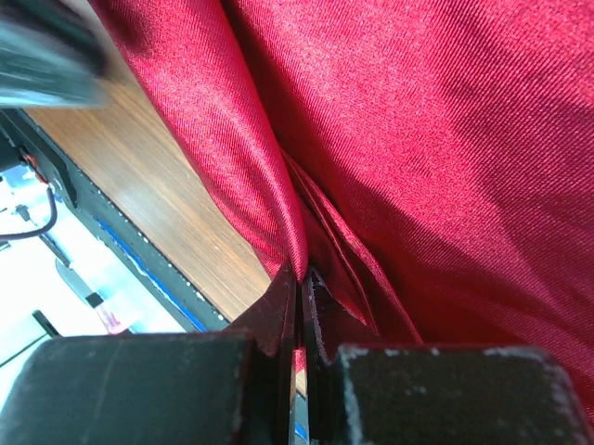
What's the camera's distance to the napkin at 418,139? Close to 8.8 centimeters.
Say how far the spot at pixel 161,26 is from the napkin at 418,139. Estimated: 7.8 centimeters.
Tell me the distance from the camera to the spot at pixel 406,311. 12.4 centimeters or so.
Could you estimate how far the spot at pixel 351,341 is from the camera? Roughly 7.3 centimeters from the viewpoint.
